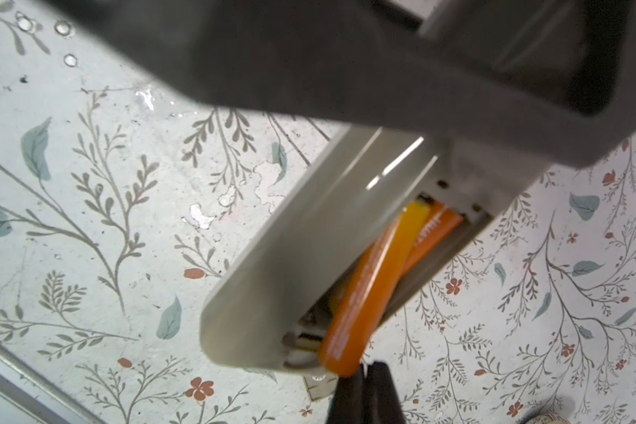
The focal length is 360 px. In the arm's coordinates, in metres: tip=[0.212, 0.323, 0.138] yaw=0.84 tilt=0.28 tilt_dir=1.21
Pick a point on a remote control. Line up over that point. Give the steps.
Remote control: at (296, 273)
Spot straight below the gripper: (307, 195)
Gap right in the image ≈ -0.014 m
Gap up in the image ≈ 0.034 m, after correcting for the viewing angle (in raw pixels, the point is below the landing spot)
Image right, in the arm's axes = (cos(yaw), sin(yaw)) = (cos(0.84), sin(0.84)) = (0.667, 0.745)
Image up, in the arm's axes = (-sin(yaw), cos(yaw)) = (-0.745, 0.667)
Move = gap right × image right + gap up × image up = -0.014 × (0.667, 0.745) + 0.034 × (-0.745, 0.667) = (-0.035, 0.012) m
Target = tip + move = (0.212, 0.323) + (-0.035, 0.012) = (0.177, 0.335) m
Distance to move = √((-0.035)² + 0.012²) = 0.037 m
Lined up already (within 0.02 m)? 0.037 ≥ 0.02, so no
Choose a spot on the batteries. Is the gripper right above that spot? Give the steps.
Batteries: at (365, 296)
Spot straight below the gripper: (307, 195)
Gap right in the image ≈ 0.000 m
Gap up in the image ≈ 0.027 m, after correcting for the viewing angle (in raw pixels, the point is below the landing spot)
Image right, in the arm's axes = (cos(yaw), sin(yaw)) = (cos(0.84), sin(0.84)) = (0.667, 0.745)
Image up, in the arm's axes = (-sin(yaw), cos(yaw)) = (-0.745, 0.667)
Move = gap right × image right + gap up × image up = 0.000 × (0.667, 0.745) + 0.027 × (-0.745, 0.667) = (-0.020, 0.018) m
Target = tip + move = (0.212, 0.323) + (-0.020, 0.018) = (0.192, 0.341) m
Distance to move = √((-0.020)² + 0.018²) = 0.027 m
Lined up (within 0.02 m)? 0.027 ≥ 0.02, so no
